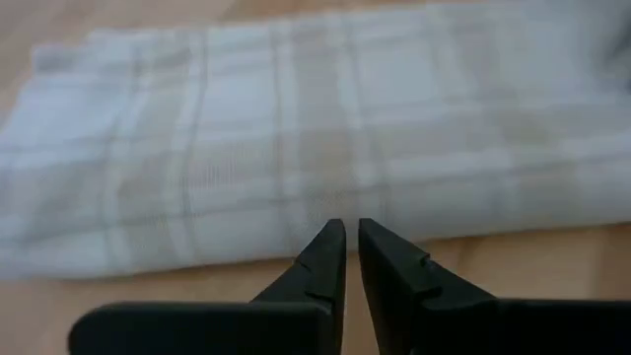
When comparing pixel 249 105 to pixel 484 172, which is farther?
pixel 249 105

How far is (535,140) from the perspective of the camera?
133 millimetres

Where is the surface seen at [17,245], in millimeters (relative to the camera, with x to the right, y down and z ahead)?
(-127, 27, 133)

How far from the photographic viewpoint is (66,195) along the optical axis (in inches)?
5.41

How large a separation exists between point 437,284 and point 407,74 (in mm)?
123

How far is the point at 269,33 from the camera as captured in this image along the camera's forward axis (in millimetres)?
188

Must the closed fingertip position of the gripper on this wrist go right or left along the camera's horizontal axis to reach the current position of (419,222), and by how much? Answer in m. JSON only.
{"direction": "right", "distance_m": 0.031}

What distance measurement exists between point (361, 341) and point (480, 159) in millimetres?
87

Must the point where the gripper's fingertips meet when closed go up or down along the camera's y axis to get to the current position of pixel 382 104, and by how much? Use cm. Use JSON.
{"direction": "up", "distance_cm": 5.6}

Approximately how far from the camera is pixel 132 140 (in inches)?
5.88

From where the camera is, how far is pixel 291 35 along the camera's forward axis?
0.185 m

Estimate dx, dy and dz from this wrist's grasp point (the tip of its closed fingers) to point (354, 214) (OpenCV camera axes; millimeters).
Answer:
(4, -6, 19)

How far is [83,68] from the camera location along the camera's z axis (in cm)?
17.6

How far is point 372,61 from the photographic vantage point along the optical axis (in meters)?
0.166

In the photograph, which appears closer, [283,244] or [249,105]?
[283,244]

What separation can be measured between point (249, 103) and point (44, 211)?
0.330ft

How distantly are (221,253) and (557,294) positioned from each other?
0.137m

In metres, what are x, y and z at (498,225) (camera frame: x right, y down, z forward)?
(0.073, 0.018, 0.129)

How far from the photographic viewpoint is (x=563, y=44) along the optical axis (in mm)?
156

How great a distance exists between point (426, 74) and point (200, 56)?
4.95 inches

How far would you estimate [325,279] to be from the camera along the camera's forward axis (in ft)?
0.213

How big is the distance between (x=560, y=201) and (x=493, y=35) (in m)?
0.095

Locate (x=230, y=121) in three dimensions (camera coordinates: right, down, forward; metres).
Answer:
(-0.042, -0.029, 0.152)

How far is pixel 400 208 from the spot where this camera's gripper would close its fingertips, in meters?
0.031

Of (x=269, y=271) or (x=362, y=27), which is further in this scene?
(x=362, y=27)
